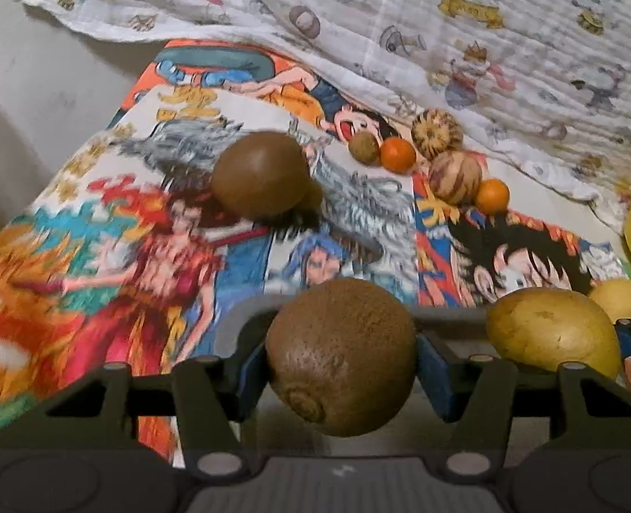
(1) Quick check: how far is the point at (x=336, y=115) from the point at (x=118, y=120)?
a. 21 cm
b. 13 cm
c. 35 cm
Solution: a.
(2) In terms of depth, which comes first from the camera: the point at (x=336, y=115) or the point at (x=303, y=197)?
a. the point at (x=303, y=197)
b. the point at (x=336, y=115)
Solution: a.
(3) Could you estimate how far the point at (x=271, y=196) is from the camera?
a. 18 cm
b. 37 cm
c. 26 cm
Solution: c.
(4) How far apart, point to point, are the point at (x=297, y=29) and the point at (x=436, y=206)?
a. 23 cm
b. 49 cm
c. 213 cm
d. 102 cm
Solution: a.
(5) What's the depth of the point at (x=436, y=206) in this frame?
a. 25 cm
b. 17 cm
c. 37 cm
d. 53 cm
Solution: c.
(6) Can you tell how much farther the camera is from the point at (x=297, y=29) than from the point at (x=70, y=352)?
a. 7 cm
b. 12 cm
c. 22 cm
Solution: c.
(7) I'd like the distance from the camera to the point at (x=118, y=120).
a. 19 cm
b. 31 cm
c. 12 cm
Solution: b.
